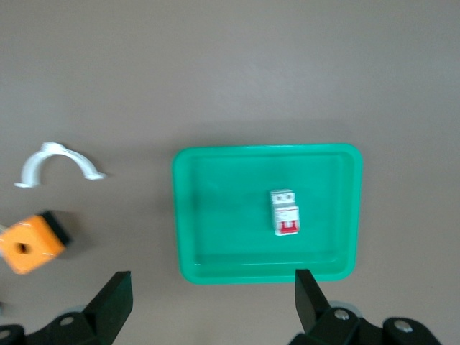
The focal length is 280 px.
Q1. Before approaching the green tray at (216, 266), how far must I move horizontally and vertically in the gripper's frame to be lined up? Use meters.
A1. Go 0.016 m to the left and 0.167 m down.

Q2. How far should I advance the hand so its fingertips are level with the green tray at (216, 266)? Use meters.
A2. Looks like 0.369 m.

